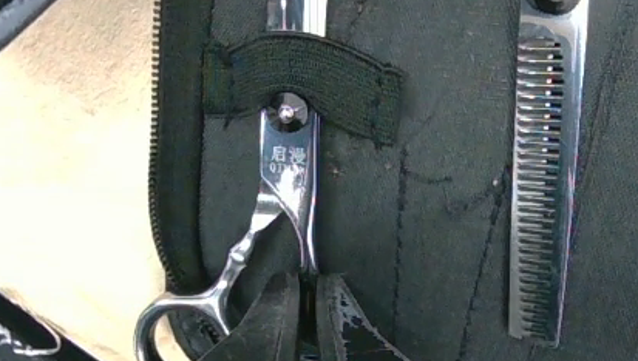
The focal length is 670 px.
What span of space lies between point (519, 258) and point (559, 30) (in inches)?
1.79

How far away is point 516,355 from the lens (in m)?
0.14

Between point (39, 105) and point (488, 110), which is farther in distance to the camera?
point (39, 105)

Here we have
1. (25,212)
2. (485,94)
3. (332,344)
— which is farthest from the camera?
(25,212)

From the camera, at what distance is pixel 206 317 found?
158 millimetres

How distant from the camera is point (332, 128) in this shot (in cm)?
13.8

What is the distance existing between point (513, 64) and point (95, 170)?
0.330 ft

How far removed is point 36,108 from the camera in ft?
0.53

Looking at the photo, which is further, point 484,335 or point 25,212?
point 25,212

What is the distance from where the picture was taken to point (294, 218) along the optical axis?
14.4 cm

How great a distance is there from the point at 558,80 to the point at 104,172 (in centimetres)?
10.5

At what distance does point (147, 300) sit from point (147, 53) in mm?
63

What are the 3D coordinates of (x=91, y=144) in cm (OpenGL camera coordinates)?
(-5.5, 0.9, -16.1)

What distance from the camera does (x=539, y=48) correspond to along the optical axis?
12.0 centimetres

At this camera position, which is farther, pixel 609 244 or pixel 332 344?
pixel 609 244

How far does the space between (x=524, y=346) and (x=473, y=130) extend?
0.05 metres

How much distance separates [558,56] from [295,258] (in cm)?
6.8

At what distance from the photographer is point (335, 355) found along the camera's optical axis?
9.4cm

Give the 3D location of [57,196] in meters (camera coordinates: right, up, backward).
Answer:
(-0.066, -0.004, -0.168)

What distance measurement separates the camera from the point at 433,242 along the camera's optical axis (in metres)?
0.14

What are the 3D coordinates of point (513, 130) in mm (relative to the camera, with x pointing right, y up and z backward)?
(37, 10, -129)

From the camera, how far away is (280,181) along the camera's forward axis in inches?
5.65

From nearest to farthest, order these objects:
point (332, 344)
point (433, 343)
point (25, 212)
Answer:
point (332, 344) < point (433, 343) < point (25, 212)
